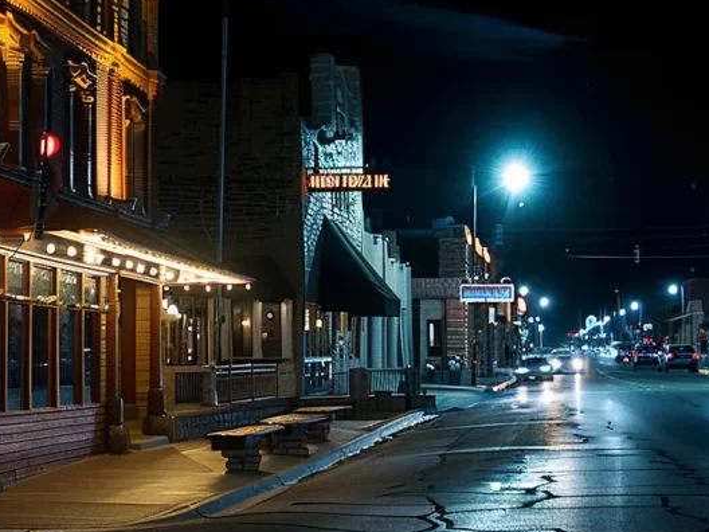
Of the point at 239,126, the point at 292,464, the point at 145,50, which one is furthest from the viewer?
the point at 239,126

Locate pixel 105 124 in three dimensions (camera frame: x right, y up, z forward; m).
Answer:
(-4.80, 2.73, 25.40)

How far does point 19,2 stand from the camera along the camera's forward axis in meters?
20.6

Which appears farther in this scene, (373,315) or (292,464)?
(373,315)

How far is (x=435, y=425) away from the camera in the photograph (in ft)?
109

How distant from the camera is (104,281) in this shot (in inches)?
950

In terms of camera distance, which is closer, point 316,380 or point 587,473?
point 587,473

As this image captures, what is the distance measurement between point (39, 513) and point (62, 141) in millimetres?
8772

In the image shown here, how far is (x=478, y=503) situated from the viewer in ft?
52.2

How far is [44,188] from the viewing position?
1695cm

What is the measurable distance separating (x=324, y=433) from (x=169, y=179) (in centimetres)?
1176

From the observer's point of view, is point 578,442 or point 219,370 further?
point 219,370

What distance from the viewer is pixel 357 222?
46.2 meters

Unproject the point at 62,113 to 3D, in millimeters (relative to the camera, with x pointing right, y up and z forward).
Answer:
(-5101, 2664, 23010)

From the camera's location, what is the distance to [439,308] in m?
69.2

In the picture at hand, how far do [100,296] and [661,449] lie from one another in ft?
33.3

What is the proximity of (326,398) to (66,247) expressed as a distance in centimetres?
1845

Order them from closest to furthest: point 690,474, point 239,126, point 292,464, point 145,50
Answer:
1. point 690,474
2. point 292,464
3. point 145,50
4. point 239,126

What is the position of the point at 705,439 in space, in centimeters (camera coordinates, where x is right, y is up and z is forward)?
(636, -316, 2448)

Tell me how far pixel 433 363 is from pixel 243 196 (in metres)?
30.0

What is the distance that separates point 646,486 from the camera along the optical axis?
664 inches

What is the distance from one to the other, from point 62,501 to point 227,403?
13.0 meters

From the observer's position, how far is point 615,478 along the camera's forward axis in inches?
707
